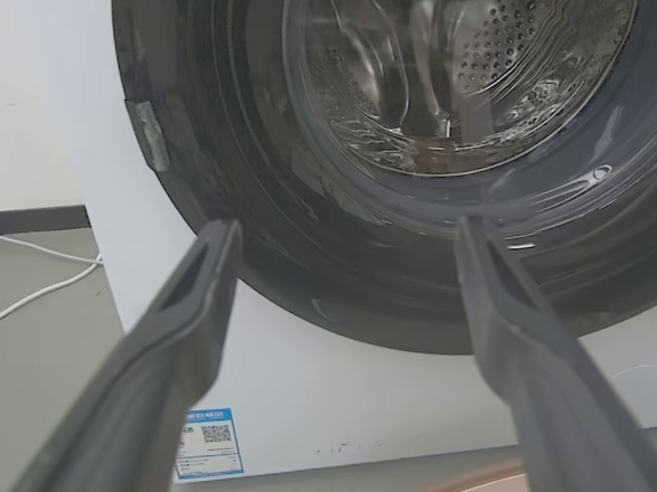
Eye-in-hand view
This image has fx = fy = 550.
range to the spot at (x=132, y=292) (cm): 46
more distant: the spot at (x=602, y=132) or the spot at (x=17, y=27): spot at (x=17, y=27)
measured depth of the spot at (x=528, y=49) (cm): 42
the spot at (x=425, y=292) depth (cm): 45
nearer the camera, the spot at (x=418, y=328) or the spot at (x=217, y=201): spot at (x=217, y=201)
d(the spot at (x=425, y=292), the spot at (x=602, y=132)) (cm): 20
